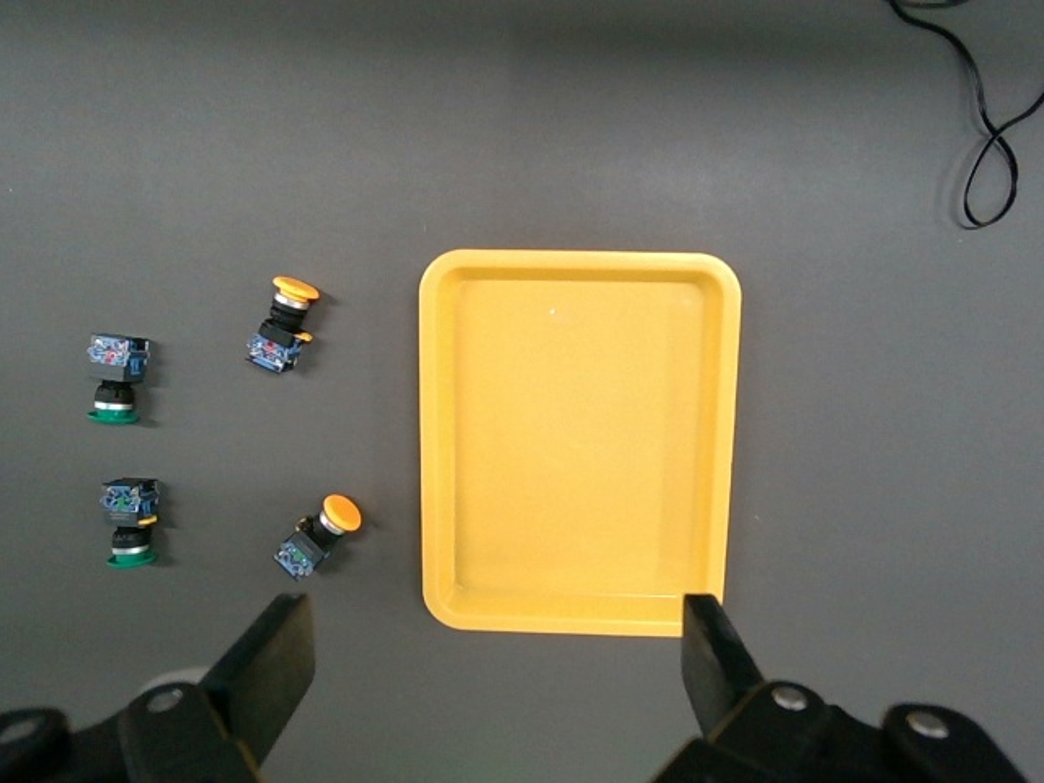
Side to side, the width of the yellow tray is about 26.3 centimetres.
